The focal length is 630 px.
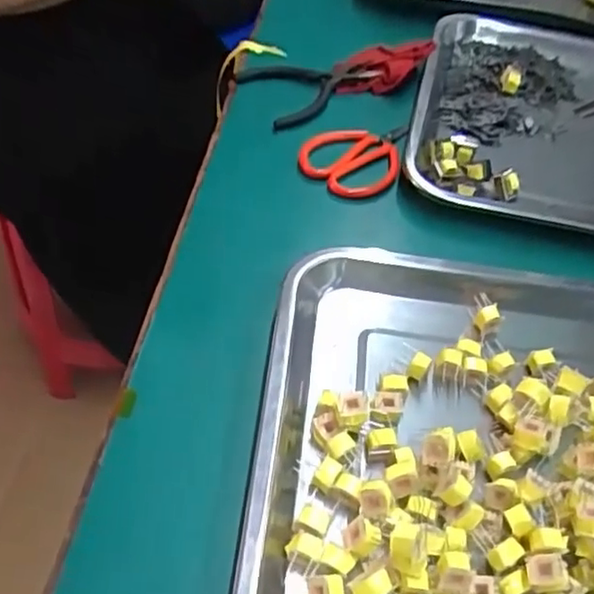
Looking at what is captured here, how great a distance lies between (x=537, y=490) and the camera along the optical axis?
0.289 meters

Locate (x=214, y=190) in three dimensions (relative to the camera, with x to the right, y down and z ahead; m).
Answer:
(-0.059, -0.071, 0.488)

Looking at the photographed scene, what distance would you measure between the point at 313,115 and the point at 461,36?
0.187 meters

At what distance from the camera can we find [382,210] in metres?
0.483

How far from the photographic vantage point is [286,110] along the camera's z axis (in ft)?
1.793

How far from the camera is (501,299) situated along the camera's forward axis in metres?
0.408

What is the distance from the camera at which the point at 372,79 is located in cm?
58.5

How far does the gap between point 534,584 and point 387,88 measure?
0.439m

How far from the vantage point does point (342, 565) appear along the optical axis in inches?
10.80

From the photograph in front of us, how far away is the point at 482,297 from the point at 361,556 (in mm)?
194

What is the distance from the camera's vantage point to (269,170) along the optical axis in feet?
1.654

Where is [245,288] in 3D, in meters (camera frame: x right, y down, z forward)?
(-0.034, 0.000, 0.444)

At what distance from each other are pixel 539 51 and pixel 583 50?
0.143 feet

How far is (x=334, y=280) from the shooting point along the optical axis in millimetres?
406

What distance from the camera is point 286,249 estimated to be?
1.543ft

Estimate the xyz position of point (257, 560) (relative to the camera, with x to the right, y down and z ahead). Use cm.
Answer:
(-1.7, 12.1, 27.0)
